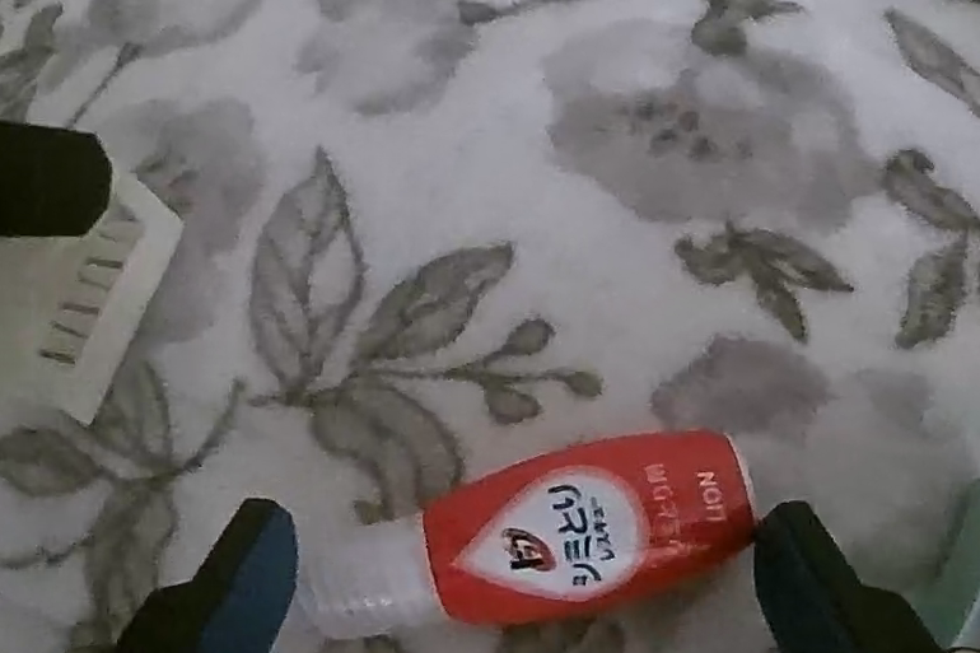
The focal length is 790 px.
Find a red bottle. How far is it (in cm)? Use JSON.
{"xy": [606, 521], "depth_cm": 11.8}
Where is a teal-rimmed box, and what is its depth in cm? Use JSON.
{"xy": [960, 602], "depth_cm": 10.1}
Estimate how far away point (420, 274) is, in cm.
16.0
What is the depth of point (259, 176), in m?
0.17
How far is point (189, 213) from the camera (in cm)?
17.1
